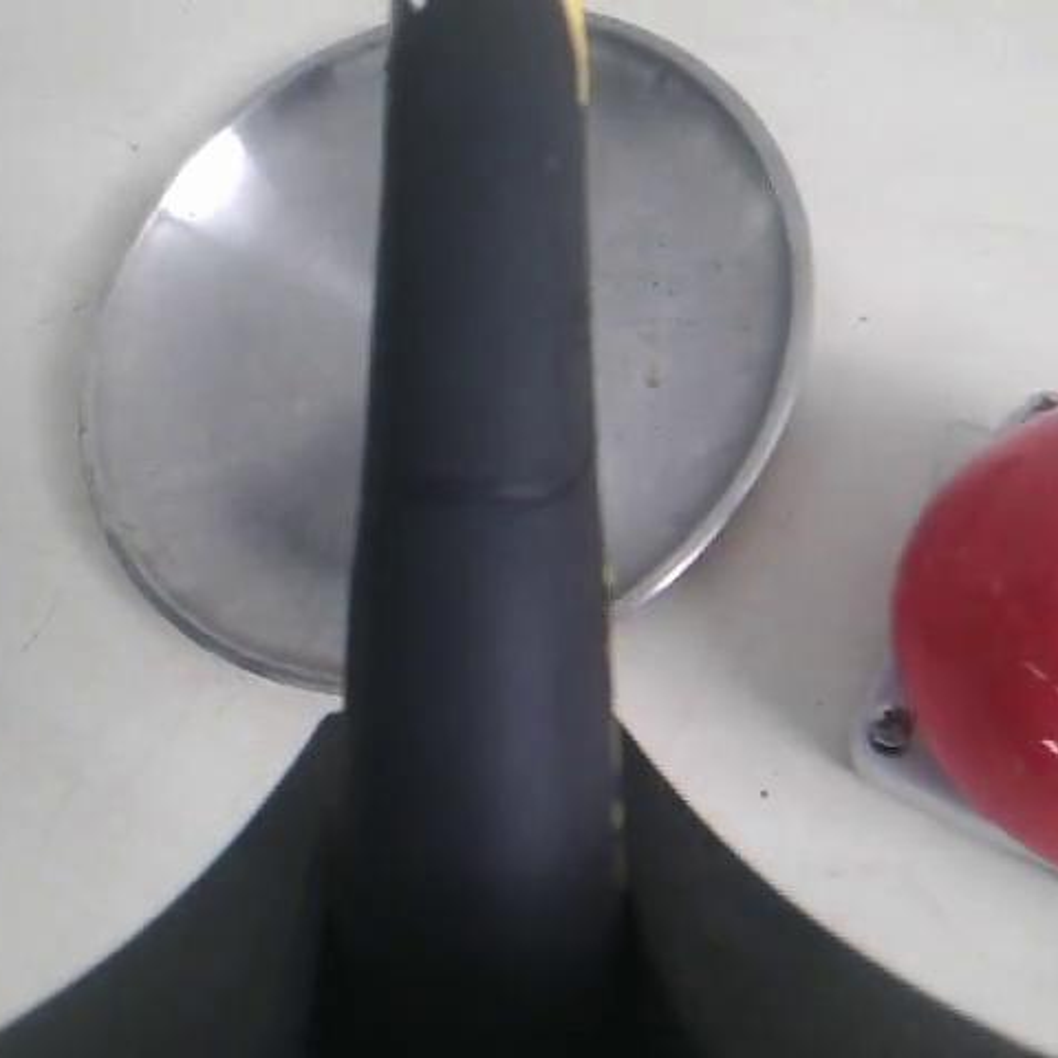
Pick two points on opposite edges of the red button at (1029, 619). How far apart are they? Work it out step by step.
Actual span ≈ 7.2 cm
Edges: (1029, 424), (1029, 847)
Span in pixels = 847 − 424 = 423 px
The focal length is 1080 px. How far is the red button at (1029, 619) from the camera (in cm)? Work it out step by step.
Distance from the camera = focal length × actual span / span in pixels = 1080 × 7.2 / 423 = 18.4 cm
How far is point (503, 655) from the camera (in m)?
0.080
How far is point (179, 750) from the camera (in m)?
0.282
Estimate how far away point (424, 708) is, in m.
0.080
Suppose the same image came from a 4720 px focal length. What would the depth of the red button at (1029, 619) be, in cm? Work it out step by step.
Distance from the camera = focal length × actual span / span in pixels = 4720 × 7.2 / 423 = 80.3 cm
